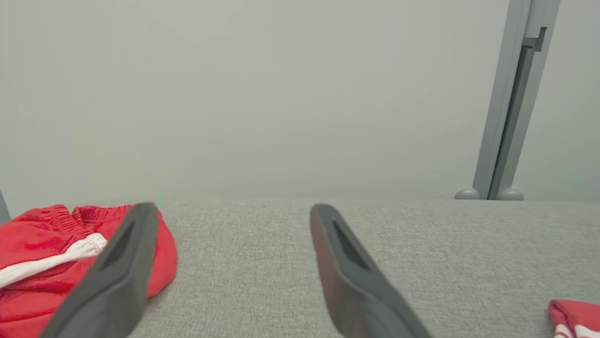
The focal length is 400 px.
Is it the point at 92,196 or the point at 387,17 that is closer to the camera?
the point at 387,17

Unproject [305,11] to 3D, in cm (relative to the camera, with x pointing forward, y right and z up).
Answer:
(62.2, 0.8, 23.9)

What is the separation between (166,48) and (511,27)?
0.529m

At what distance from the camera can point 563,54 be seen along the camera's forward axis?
63.7 centimetres

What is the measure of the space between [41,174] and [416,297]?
2.572 feet

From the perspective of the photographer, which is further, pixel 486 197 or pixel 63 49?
pixel 486 197

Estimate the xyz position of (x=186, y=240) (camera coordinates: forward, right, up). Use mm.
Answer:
(354, -104, -67)

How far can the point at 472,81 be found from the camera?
65.4cm

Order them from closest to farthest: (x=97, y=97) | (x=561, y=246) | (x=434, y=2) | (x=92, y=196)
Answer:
(x=561, y=246) → (x=434, y=2) → (x=97, y=97) → (x=92, y=196)

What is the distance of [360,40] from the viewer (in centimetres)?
63.5

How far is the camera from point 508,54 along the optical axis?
64.1 centimetres

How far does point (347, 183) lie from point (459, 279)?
43.5 centimetres

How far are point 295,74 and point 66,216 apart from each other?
43.2cm

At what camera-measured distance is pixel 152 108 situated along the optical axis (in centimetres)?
69.3

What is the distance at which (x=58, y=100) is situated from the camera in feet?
2.282

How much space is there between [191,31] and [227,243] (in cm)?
42.6

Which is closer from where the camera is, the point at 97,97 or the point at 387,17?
the point at 387,17

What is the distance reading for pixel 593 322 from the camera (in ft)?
0.796

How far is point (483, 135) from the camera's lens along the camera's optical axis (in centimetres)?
69.1

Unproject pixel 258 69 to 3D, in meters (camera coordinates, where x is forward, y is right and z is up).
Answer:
(0.659, -0.068, 0.164)

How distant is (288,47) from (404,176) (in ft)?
0.980

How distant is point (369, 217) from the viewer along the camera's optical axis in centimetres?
39.8

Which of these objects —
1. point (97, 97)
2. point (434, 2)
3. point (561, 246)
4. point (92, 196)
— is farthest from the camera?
point (92, 196)
